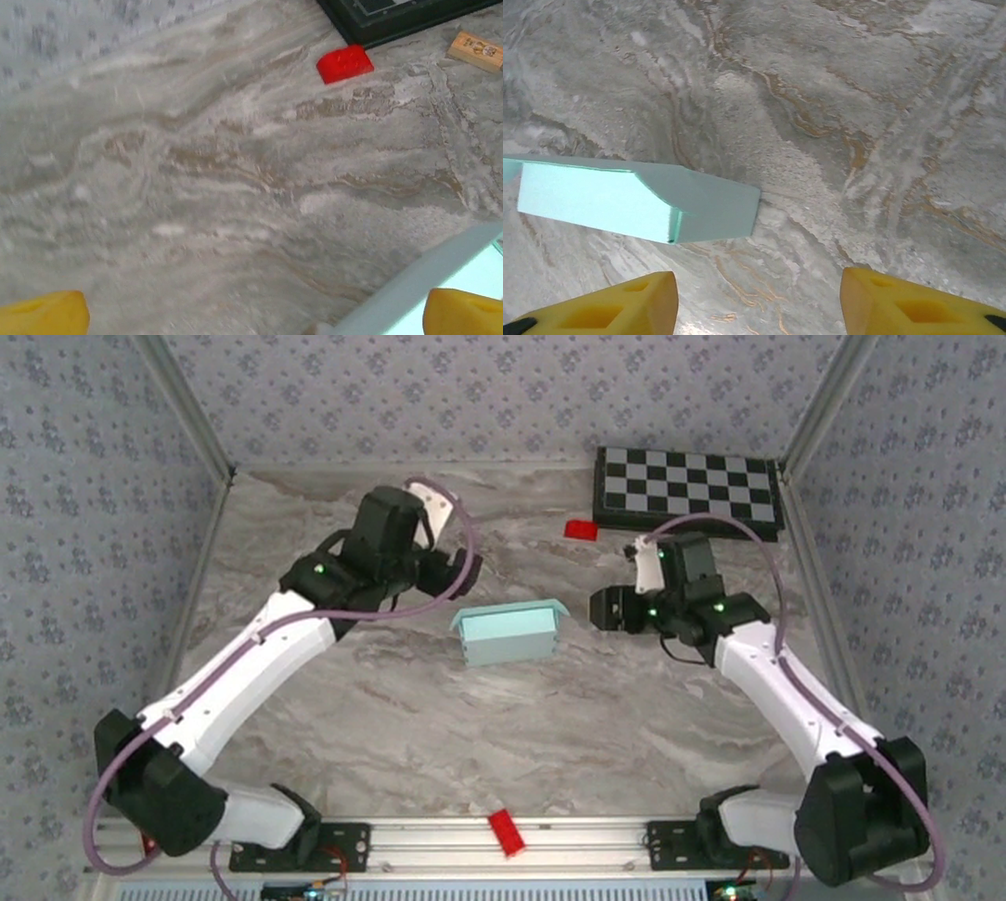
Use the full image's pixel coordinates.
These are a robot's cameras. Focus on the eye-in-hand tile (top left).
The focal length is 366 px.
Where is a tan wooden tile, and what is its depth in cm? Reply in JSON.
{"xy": [478, 50], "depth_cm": 42.9}
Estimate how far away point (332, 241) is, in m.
0.36
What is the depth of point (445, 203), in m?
0.37
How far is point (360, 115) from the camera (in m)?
0.42
